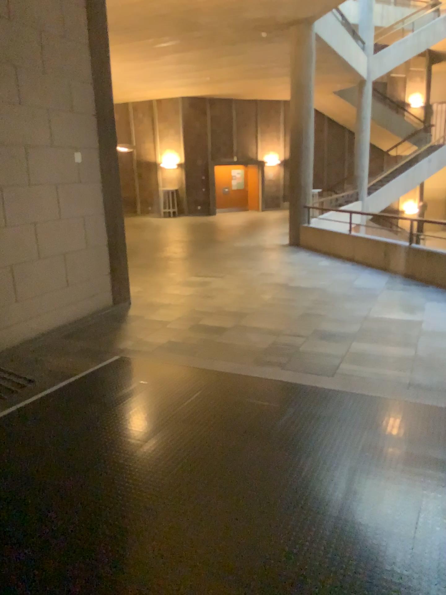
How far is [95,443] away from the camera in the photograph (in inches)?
119

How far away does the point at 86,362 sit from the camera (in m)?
4.56

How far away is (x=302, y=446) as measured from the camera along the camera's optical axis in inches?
117

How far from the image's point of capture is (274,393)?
3.85m

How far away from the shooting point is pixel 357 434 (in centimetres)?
313

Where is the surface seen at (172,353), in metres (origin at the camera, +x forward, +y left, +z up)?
(4.78, 0.49, -0.61)

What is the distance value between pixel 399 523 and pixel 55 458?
191 cm

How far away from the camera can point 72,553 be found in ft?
6.82

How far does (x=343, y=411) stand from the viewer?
11.4ft

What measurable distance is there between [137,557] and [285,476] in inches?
36.7

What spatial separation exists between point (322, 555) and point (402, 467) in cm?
91

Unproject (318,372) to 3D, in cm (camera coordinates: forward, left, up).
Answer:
(427, -85, -71)

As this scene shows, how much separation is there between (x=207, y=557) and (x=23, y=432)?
172 centimetres

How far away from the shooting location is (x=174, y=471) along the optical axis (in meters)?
2.71

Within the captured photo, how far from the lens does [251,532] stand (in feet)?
7.27

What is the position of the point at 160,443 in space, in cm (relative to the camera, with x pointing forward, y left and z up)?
(303, 39, -96)
